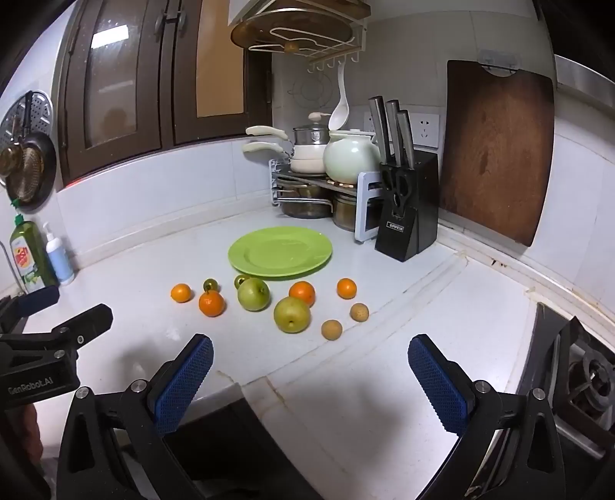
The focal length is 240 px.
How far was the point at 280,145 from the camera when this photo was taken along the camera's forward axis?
0.695 m

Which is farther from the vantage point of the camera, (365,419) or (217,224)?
(217,224)

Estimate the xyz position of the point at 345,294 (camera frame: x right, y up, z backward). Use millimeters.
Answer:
(56, -48, -372)

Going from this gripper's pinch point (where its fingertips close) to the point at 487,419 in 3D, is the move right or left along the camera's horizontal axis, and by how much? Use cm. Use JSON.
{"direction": "right", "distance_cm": 5.4}

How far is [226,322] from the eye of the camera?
33.4 centimetres

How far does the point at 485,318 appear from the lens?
319 mm

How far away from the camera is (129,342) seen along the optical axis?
0.279m

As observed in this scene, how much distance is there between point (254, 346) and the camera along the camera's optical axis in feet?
0.976

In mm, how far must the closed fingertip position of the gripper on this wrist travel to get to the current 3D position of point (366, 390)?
165

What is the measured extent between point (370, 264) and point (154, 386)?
17.72 inches

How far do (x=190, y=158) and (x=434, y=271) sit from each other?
711mm

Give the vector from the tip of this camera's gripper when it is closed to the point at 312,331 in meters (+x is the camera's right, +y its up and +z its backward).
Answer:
(0.001, -0.057, -0.193)

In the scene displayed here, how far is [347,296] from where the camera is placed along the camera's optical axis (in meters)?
0.374

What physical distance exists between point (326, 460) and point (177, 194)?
0.726 meters

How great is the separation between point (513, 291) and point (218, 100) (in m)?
0.990

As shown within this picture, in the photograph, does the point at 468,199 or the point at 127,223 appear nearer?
the point at 468,199

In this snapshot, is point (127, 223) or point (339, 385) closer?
point (339, 385)

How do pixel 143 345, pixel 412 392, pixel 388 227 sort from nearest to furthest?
pixel 412 392 → pixel 143 345 → pixel 388 227

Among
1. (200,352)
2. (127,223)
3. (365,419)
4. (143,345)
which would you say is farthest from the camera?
(127,223)

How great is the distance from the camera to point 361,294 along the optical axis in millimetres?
392

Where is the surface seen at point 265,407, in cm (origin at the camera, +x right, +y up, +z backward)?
(-4.9, -15.5, -22.1)

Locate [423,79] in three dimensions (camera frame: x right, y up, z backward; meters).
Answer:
(0.288, 0.474, -0.416)

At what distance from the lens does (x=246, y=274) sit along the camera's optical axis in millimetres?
440

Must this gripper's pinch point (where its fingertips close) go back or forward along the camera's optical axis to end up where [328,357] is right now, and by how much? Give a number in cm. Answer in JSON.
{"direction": "forward", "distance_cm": 15.4}

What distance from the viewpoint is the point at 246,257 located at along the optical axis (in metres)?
0.486

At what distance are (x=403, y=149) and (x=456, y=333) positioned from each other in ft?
1.080

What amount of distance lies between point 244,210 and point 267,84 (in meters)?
0.483
